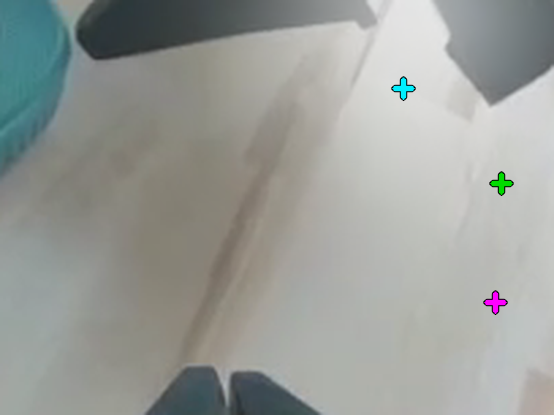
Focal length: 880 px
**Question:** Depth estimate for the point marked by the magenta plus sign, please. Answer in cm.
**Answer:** 29.2

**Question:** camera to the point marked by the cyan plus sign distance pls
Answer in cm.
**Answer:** 32.4

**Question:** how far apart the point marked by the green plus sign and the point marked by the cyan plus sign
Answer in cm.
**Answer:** 4.7

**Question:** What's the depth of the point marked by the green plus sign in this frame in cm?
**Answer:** 31.9

